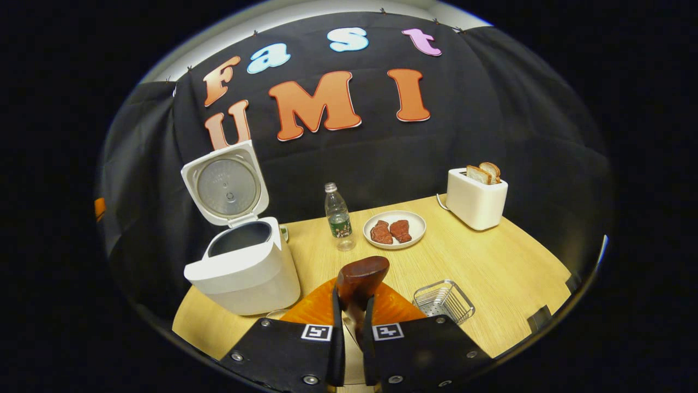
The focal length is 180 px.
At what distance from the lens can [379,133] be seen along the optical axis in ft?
2.187

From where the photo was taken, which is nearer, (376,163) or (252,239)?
(252,239)

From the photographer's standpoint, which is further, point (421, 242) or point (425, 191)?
point (425, 191)

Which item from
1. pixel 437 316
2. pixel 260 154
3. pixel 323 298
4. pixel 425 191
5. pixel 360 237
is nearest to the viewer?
pixel 437 316

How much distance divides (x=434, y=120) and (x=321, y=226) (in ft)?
2.360

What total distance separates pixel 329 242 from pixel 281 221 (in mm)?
397

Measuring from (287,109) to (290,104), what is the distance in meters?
0.030

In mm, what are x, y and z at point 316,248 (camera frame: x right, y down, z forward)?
(-113, 180, 550)

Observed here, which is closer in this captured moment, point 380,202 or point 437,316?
point 437,316

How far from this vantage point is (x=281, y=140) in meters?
0.666

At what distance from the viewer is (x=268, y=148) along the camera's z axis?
2.225ft

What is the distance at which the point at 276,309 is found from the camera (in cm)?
28.2

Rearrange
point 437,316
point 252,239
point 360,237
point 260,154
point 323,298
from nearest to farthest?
point 437,316 → point 323,298 → point 252,239 → point 360,237 → point 260,154

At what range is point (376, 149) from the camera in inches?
27.39

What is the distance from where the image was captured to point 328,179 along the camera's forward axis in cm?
75.0

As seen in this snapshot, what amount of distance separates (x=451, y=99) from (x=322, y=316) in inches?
36.64

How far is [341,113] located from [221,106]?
629 millimetres

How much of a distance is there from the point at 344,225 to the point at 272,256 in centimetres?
24.4

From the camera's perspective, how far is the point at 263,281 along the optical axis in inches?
9.52

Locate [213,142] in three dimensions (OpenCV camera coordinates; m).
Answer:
(-0.706, -0.338, 0.645)

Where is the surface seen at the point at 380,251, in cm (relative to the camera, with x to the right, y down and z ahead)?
(8.6, 16.6, 46.8)

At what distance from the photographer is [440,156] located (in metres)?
0.706

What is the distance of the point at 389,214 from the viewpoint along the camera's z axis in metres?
0.628
